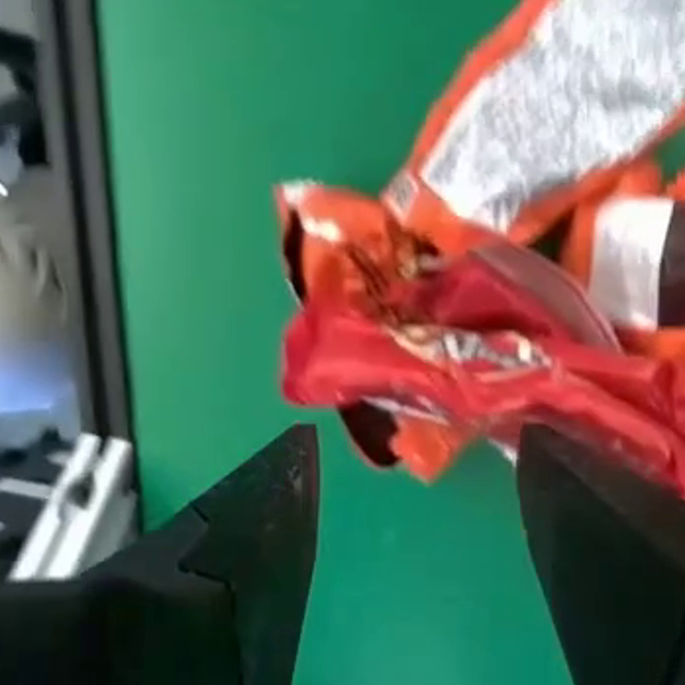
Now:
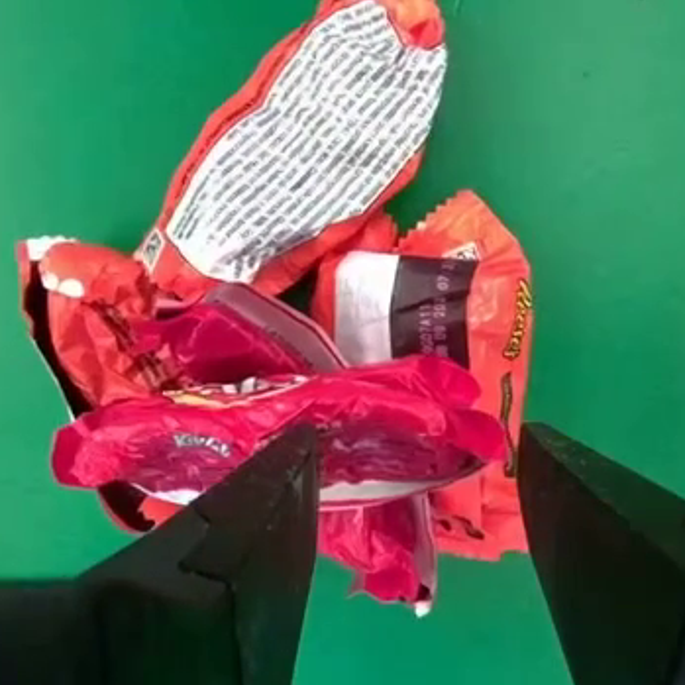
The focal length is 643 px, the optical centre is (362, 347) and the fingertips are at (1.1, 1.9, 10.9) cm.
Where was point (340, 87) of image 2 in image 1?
[616, 18]
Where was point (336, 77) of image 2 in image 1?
[611, 8]
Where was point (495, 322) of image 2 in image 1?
out of view
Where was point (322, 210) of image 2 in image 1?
[588, 152]
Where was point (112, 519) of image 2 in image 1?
[358, 452]
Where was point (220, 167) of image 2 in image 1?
[480, 107]
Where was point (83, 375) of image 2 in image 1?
[331, 316]
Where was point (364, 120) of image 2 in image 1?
[641, 54]
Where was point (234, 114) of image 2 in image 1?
[499, 51]
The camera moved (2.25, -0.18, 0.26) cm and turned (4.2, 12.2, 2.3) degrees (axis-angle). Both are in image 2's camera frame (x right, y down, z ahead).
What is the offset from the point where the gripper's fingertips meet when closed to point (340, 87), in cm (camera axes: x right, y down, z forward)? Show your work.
Same point in image 1: (616, 18)
Lens distortion: small
With the camera's turn undone = (616, 18) rotated by (-4.2, -12.2, -2.3) degrees = (451, 85)
Shift in x = 451 - 340 = 111 px
Pixels from centre = 451 - 362 = 89 px
Depth = (focal length × move right - pixels from centre × move ahead) / shift = (643 × 2.25 - 89 × 0.26) / 111 = (1446.75 - 23.14) / 111 = 1423.61 / 111 = 12.8 cm
Right of the camera = (x - centre x) × depth / focal length = (340 - 362) × 12.8 / 643 = -0.4 cm
Down from the camera = (y - centre y) × depth / focal length = (87 - 347) × 12.8 / 643 = -5.2 cm
From the fingertips = (right, down, depth) - fingertips = (-0.4, -5.2, 12.8) - (1.1, 1.9, 10.9) = (-1.5, -7.1, 1.9) cm
Between the fingers? no
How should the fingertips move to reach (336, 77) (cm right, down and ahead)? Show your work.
Same point in image 1: (611, 8)
Lens distortion: small
With the camera's turn undone = (611, 8) rotated by (-4.2, -12.2, -2.3) degrees = (446, 76)
Shift in x = 446 - 336 = 110 px
Pixels from centre = 446 - 362 = 84 px
Depth = (focal length × move right - pixels from centre × move ahead) / shift = (643 × 2.25 - 84 × 0.26) / 110 = (1446.75 - 21.84) / 110 = 1424.91 / 110 = 13.0 cm
Right of the camera = (x - centre x) × depth / focal length = (336 - 362) × 13.0 / 643 = -0.5 cm
Down from the camera = (y - centre y) × depth / focal length = (77 - 347) × 13.0 / 643 = -5.5 cm
From the fingertips = (right, down, depth) - fingertips = (-0.5, -5.5, 13.0) - (1.1, 1.9, 10.9) = (-1.6, -7.4, 2.1) cm
Between the fingers? no
